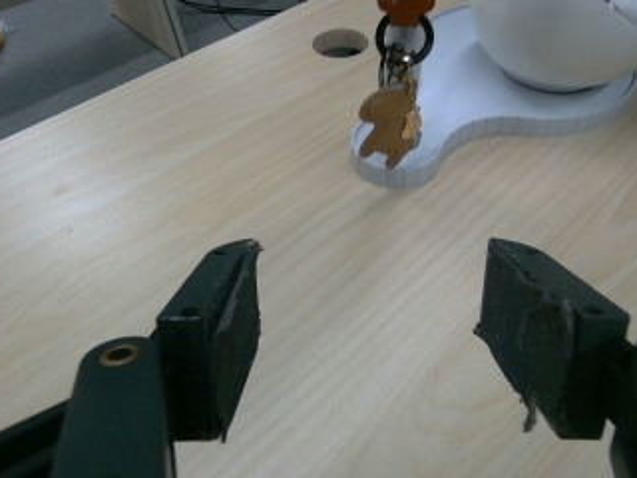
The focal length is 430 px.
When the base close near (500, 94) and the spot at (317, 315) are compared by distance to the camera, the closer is the spot at (317, 315).
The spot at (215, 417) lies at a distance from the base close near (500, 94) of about 11.5 in.
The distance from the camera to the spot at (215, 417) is 2.9 in.
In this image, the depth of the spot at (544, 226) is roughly 9.5 in.
